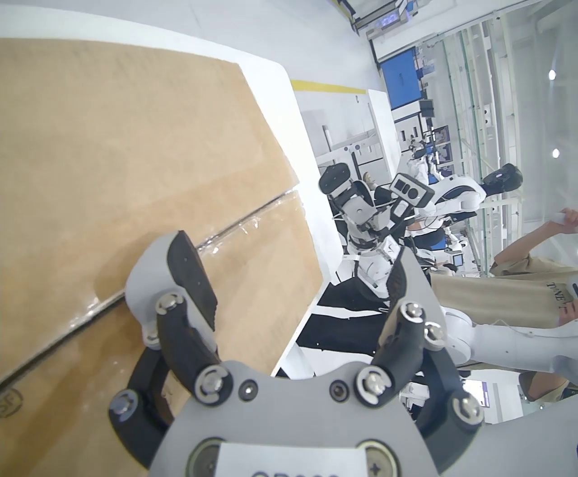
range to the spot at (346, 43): 351.4 centimetres.
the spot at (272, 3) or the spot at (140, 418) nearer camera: The spot at (140, 418).
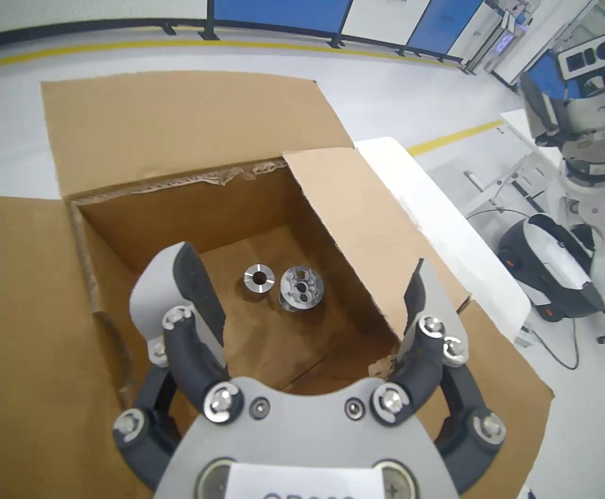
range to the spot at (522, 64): 401.5 centimetres.
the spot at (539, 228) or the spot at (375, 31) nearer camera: The spot at (539, 228).
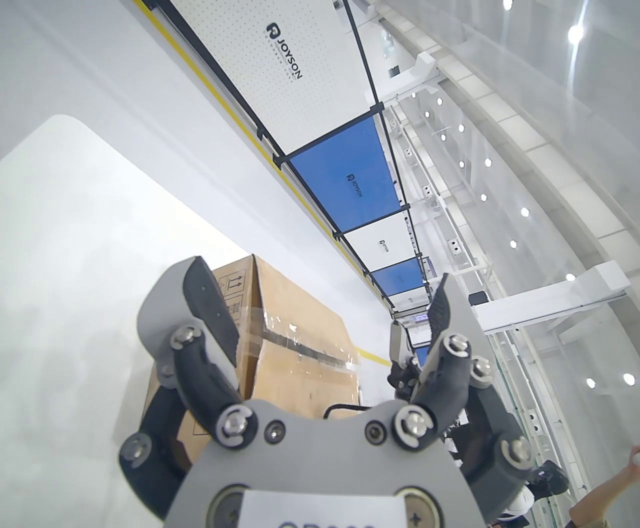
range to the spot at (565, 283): 504.0 centimetres.
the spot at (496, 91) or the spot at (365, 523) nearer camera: The spot at (365, 523).
